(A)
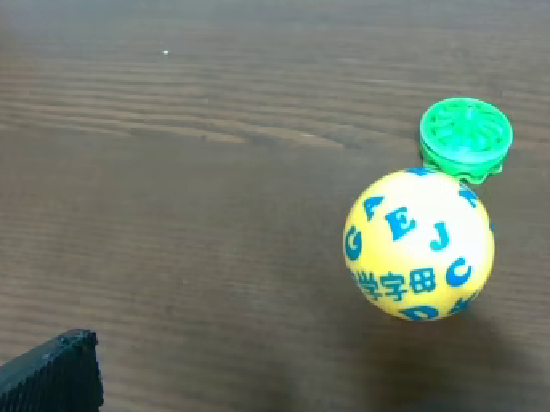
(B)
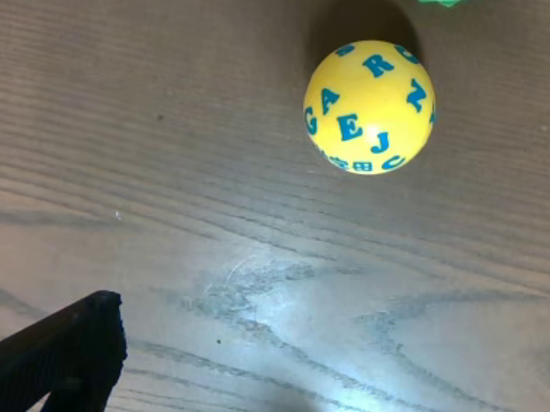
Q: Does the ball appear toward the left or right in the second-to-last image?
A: right
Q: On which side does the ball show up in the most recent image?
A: right
